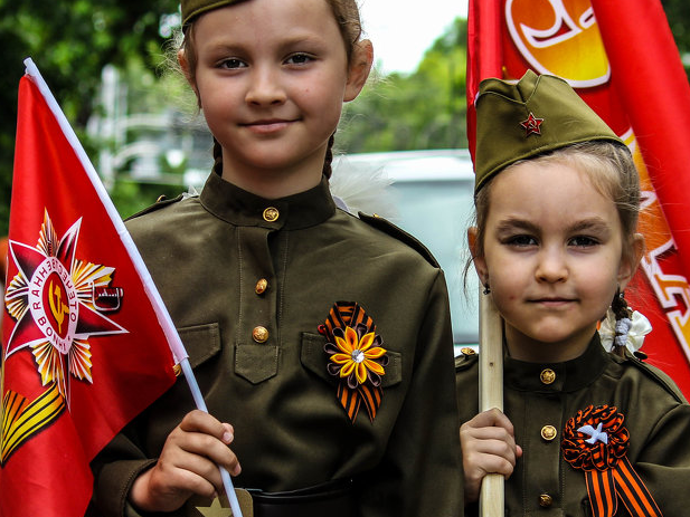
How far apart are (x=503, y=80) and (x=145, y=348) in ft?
2.72

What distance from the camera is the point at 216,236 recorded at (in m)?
2.46

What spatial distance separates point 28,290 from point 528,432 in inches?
33.9

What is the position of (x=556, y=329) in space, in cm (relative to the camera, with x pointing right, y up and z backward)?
(35, -12, -250)

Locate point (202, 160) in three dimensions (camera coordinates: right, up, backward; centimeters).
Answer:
(-32, 22, -342)

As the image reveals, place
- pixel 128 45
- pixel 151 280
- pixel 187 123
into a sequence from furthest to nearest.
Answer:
pixel 128 45, pixel 187 123, pixel 151 280

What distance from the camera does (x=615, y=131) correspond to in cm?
315

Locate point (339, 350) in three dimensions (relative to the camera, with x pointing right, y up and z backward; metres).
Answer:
(-0.01, -0.14, -2.36)

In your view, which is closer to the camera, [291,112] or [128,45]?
[291,112]

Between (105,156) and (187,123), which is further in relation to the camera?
(105,156)

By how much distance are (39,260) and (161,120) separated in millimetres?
75742

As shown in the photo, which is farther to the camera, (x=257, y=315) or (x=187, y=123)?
(x=187, y=123)

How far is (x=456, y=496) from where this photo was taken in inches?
94.3

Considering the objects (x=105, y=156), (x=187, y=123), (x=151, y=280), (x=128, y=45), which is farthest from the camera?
(x=105, y=156)

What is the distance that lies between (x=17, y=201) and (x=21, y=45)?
606 inches

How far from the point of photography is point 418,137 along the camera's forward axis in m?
69.4

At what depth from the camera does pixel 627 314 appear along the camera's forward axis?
269 cm

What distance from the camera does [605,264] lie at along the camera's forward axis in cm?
252

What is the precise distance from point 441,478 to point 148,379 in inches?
19.0

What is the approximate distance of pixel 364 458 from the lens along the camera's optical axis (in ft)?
7.70

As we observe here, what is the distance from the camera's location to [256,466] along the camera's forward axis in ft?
7.59

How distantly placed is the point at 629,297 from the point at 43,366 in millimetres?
1234

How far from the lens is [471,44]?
3.00 metres
